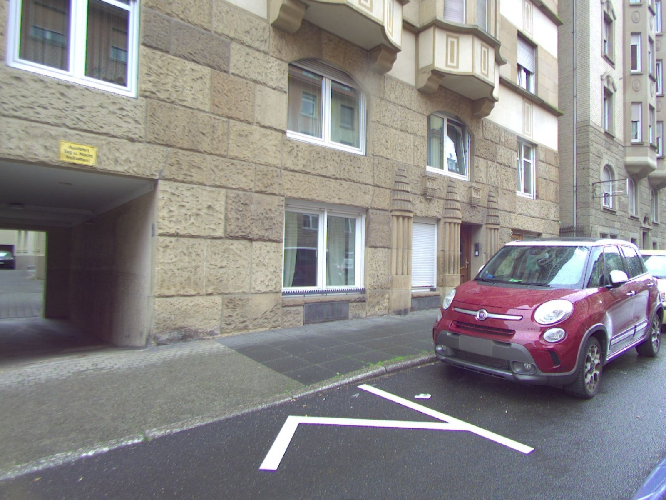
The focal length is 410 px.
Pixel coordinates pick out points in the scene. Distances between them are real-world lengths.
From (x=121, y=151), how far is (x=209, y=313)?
2513 millimetres

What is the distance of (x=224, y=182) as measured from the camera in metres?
6.54

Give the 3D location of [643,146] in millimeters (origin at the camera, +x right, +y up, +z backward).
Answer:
(14558, 4632, -18653)

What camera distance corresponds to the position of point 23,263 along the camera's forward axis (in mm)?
32550

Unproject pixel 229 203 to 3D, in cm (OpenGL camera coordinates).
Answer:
(-163, 70, -659)

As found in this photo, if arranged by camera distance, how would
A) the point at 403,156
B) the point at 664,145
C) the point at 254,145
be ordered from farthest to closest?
1. the point at 664,145
2. the point at 403,156
3. the point at 254,145

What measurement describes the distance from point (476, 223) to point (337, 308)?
553 centimetres

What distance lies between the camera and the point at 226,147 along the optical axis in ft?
21.6

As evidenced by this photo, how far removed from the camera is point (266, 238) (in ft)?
23.0

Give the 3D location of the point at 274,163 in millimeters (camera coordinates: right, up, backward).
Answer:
(-998, 1411, -7094)

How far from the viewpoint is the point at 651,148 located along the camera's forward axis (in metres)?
18.6

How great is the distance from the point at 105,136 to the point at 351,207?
4.43 metres

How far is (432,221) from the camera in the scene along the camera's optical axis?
1000cm

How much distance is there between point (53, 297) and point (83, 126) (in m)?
9.72

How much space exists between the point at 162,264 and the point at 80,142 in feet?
5.90

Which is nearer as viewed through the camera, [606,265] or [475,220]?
[606,265]

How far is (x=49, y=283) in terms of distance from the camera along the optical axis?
12.9 meters

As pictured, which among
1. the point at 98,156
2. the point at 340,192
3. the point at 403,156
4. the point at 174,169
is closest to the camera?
the point at 98,156

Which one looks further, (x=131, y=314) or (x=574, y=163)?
(x=574, y=163)

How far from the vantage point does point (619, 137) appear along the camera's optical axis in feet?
59.6

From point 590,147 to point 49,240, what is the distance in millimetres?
19599

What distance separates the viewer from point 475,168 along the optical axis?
10.9 m

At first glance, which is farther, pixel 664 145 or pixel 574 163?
pixel 664 145
